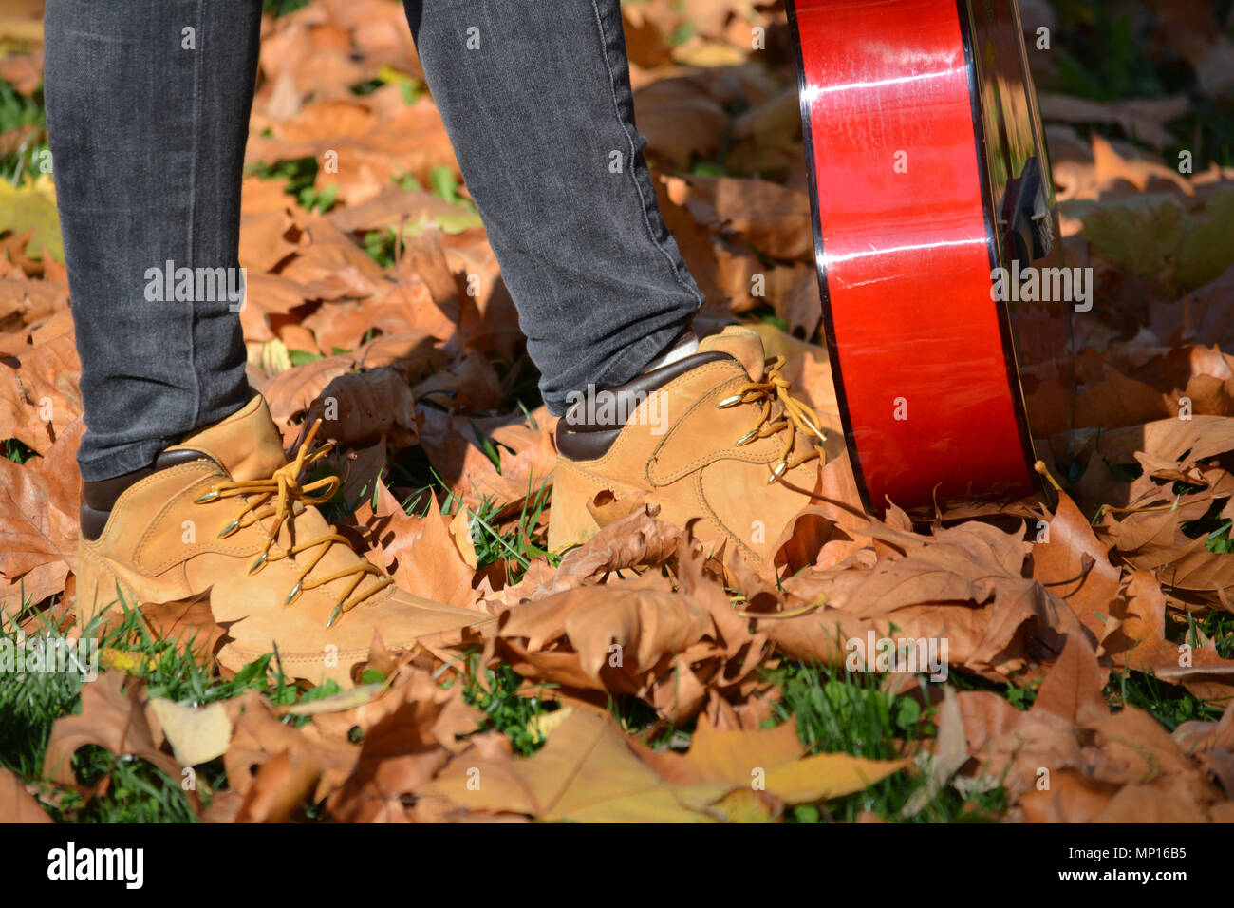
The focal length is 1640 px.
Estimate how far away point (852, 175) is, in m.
1.04
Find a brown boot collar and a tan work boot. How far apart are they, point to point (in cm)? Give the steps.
Brown boot collar: pixel (608, 430), depth ≈ 106.1 cm
Tan work boot: pixel (251, 555), depth ≈ 102.9 cm
Difference across the image ≈ 23.7 cm
Depth difference = 106.1 - 102.9 = 3.2 cm
Straight-line distance = √(difference across the image² + depth difference²) = √(23.7² + 3.2²) = 23.9 cm
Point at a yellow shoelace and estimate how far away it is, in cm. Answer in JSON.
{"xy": [284, 512], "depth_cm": 102.9}
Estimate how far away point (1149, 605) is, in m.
1.01
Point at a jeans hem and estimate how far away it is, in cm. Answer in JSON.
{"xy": [121, 460], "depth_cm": 100.0}
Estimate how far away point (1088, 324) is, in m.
1.43
